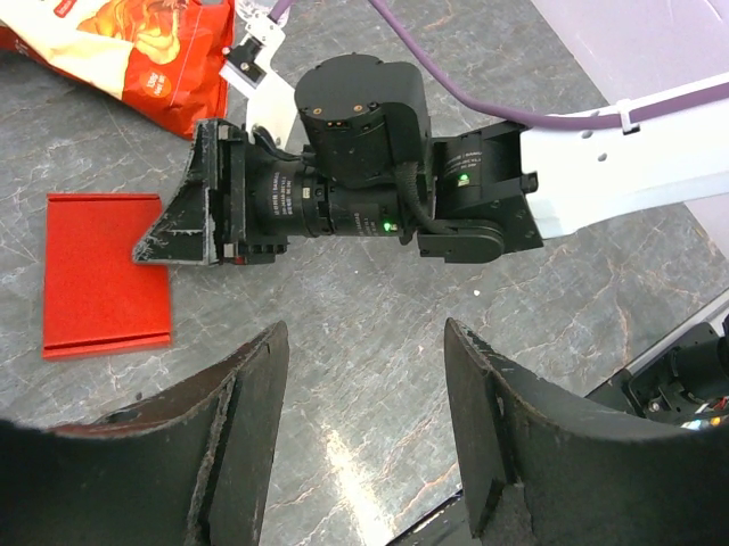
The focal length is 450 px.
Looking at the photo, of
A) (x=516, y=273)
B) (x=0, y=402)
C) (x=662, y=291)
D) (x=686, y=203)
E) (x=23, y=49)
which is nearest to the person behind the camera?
(x=0, y=402)

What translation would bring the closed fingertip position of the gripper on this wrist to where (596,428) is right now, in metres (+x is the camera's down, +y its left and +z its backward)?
(0.002, -0.033, 0.088)

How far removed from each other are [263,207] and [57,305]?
0.538 feet

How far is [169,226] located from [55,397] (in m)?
0.14

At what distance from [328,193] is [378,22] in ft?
1.44

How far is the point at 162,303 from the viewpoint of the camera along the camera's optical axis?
344 mm

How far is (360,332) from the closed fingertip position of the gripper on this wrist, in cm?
26.8

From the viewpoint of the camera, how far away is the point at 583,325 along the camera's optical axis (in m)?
0.52

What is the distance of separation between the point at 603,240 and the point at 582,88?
306 millimetres

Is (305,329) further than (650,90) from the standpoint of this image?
No

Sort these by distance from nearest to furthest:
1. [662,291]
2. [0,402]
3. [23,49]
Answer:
[0,402] → [23,49] → [662,291]

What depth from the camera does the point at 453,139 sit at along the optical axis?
0.30 metres

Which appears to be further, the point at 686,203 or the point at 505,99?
the point at 686,203

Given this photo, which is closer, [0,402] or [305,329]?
[0,402]

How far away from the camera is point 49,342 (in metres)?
0.30

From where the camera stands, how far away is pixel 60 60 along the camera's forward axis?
36.3 centimetres

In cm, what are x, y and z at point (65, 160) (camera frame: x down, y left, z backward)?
(-9.9, 26.6, -38.4)

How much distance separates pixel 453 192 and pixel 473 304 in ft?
0.72

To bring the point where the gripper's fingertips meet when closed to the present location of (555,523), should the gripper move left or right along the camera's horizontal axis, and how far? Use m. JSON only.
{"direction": "right", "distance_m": 0.030}

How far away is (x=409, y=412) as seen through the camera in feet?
1.31

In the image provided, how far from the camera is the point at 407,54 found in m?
0.61

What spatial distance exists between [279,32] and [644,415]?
515 mm

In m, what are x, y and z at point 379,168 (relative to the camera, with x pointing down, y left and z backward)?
(-0.061, -0.005, -0.260)

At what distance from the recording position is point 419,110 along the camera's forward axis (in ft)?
0.77

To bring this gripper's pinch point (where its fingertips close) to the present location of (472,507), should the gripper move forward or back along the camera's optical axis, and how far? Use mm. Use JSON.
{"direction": "back", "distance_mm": 39}

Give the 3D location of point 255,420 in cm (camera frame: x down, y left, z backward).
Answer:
(3.5, 2.8, -10.6)

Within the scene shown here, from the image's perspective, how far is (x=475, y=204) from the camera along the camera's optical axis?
26.5 cm
